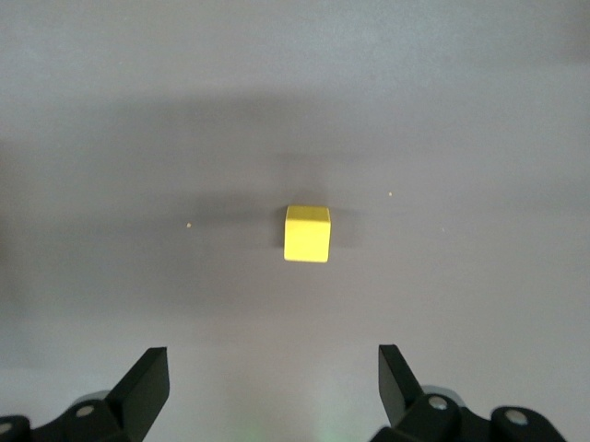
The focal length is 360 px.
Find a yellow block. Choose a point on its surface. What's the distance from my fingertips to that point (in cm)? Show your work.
Where the fingertips would meet: at (273, 352), depth ≈ 16.4 cm
Yellow block: at (308, 221), depth ≈ 38.9 cm
Forward = object depth - fingertip depth = 38.9 - 16.4 = 22.5 cm
Right of the fingertips ≈ 2.3 cm
Down from the fingertips ≈ -6.1 cm
Total distance = √(forward² + right² + down²) = √(22.5² + 2.3² + (-6.1)²) = 23.4 cm
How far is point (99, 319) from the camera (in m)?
0.51
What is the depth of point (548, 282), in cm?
45.7
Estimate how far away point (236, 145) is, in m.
0.41
